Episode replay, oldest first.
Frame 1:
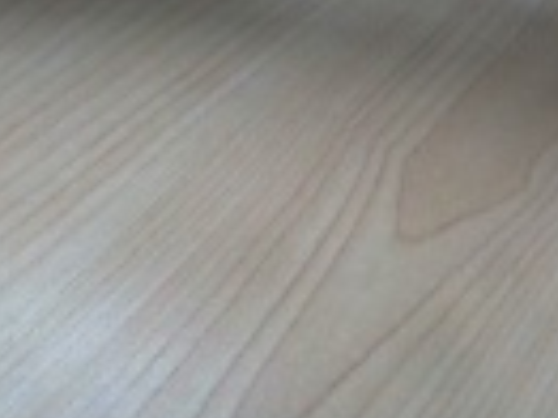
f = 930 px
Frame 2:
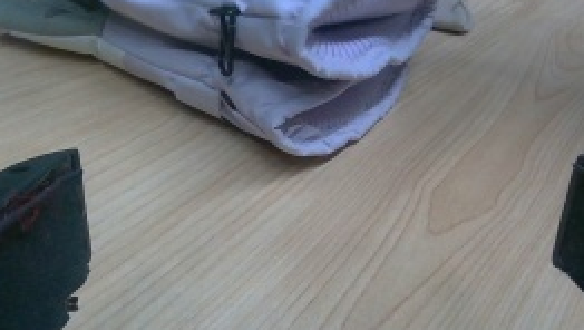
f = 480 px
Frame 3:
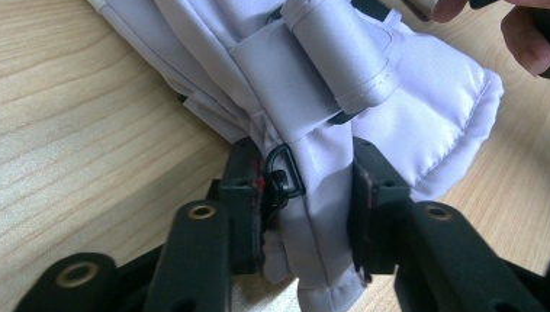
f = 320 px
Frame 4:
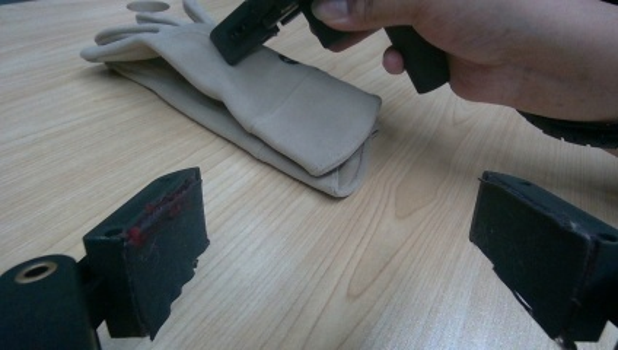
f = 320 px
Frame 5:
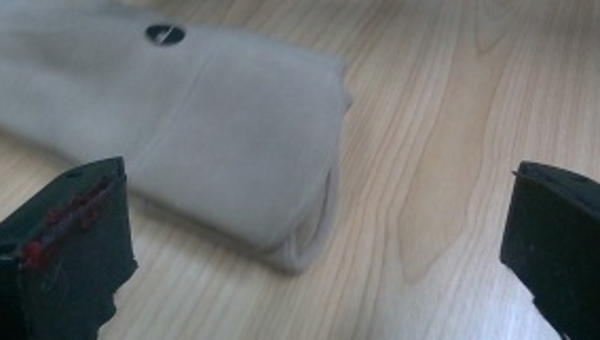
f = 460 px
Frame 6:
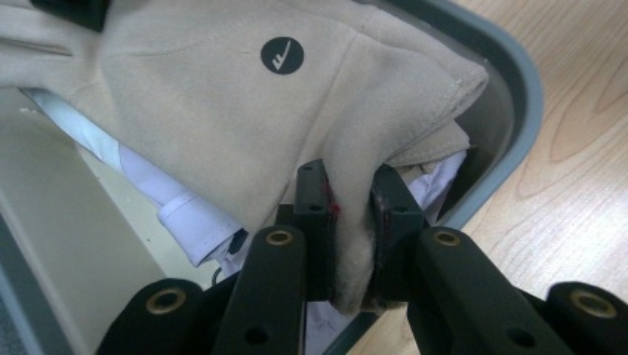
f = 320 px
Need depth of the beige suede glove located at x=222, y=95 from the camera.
12.3cm
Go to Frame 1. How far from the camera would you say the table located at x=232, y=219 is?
18.2cm
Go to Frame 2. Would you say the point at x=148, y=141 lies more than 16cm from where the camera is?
yes
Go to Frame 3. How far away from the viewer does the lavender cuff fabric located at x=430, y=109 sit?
12.8cm
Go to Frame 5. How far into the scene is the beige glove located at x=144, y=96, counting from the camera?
16.6cm
